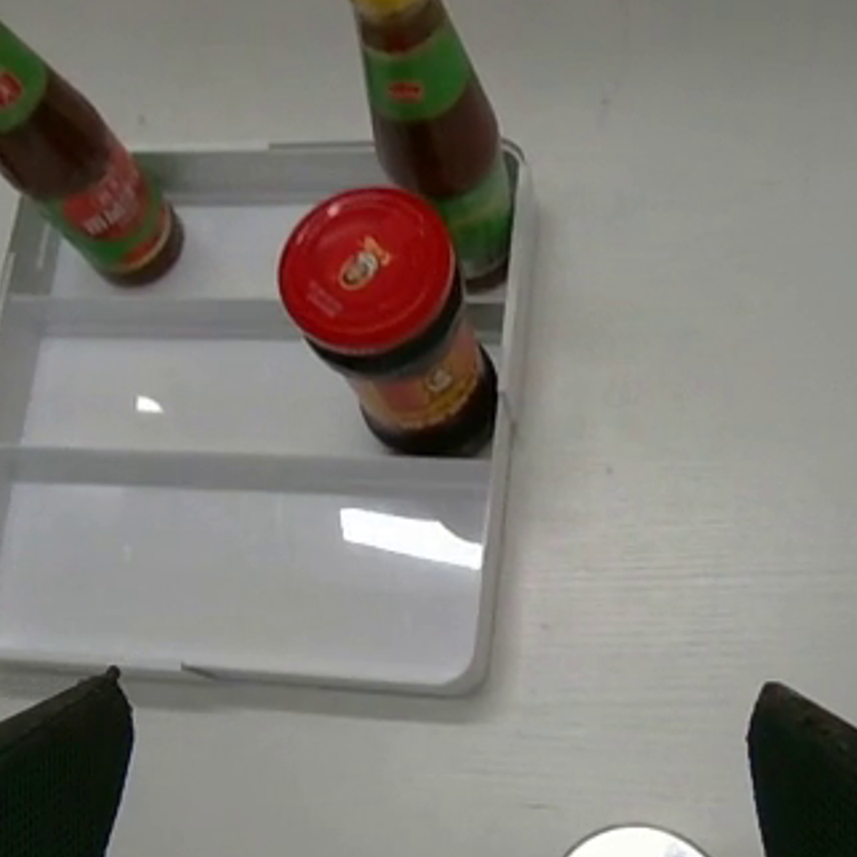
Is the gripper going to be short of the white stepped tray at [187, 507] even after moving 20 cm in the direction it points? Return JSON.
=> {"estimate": true}
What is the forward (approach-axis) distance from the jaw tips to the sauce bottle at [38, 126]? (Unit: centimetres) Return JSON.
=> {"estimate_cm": 35.4}
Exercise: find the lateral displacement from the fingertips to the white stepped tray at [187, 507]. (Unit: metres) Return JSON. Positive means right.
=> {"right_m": -0.143}
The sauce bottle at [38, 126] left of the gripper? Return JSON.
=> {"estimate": true}
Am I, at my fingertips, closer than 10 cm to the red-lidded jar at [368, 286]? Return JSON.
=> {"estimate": false}
